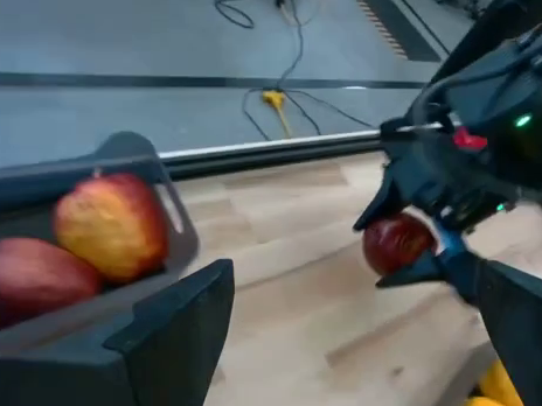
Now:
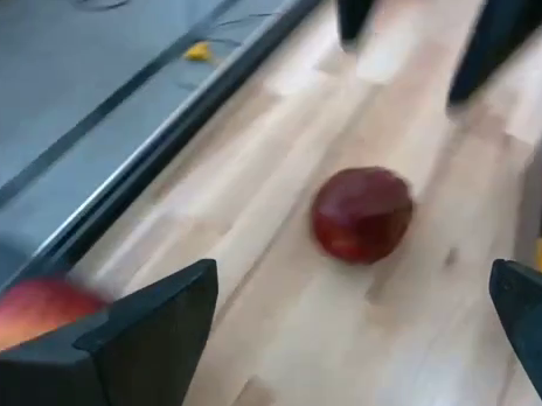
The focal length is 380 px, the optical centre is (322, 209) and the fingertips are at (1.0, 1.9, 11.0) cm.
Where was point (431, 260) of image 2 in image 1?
[383, 363]
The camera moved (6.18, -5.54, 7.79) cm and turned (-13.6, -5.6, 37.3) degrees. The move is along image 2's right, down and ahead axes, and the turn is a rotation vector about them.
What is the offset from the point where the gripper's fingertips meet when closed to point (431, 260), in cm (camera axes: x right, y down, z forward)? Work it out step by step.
In image 1: (383, 363)
Lens distortion: small
Without the rotation = (383, 363) rotated by (13.6, 5.6, -37.3) degrees = (468, 197)
Shift in y = 197 - 260 = -63 px
Pixels from centre = 197 - 209 = -12 px
Depth = (focal length × move down - pixels from centre × move ahead) / shift = (380 × (-5.54) - (-12) × 7.79) / (-63) = (-2105.2 - (-93.48)) / (-63) = -2011.72 / (-63) = 31.9 cm
Right of the camera = (x - centre x) × depth / focal length = (431 - 322) × 31.9 / 380 = 9.2 cm
Down from the camera = (y - centre y) × depth / focal length = (260 - 209) × 31.9 / 380 = 4.3 cm
Offset = (right, down, depth) - fingertips = (9.2, 4.3, 31.9) - (1.0, 1.9, 11.0) = (8.2, 2.4, 20.9) cm
Between the fingers? no
